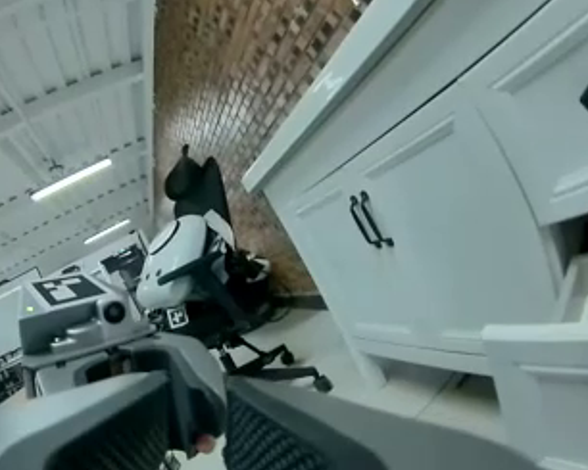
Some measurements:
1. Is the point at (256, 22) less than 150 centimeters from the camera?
yes
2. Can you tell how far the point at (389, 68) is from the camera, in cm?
Depth: 41.5 centimeters.
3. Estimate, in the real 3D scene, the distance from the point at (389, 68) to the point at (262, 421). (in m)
About 0.476 meters apart.
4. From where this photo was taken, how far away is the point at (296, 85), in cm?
That's 107.8 centimeters.
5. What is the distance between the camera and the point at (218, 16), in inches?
46.1 inches from the camera.
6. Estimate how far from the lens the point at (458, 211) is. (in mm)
The camera is 457 millimeters from the point at (458, 211).
